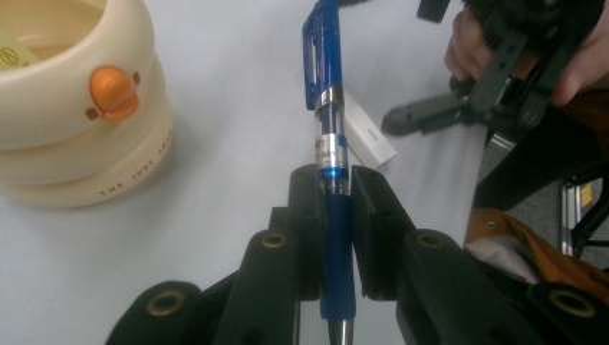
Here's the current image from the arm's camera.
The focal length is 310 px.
Would a person facing the camera need to reach to their left to get the cream holder located at (88,117)? Answer in JSON.
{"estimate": "no"}

A hand reaching in from which edge of the photo is less likely to knock the orange knob, right or left? Answer in JSON.
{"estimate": "right"}

Is the orange knob lost if only the left half of the frame is kept? Answer in JSON.
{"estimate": "no"}

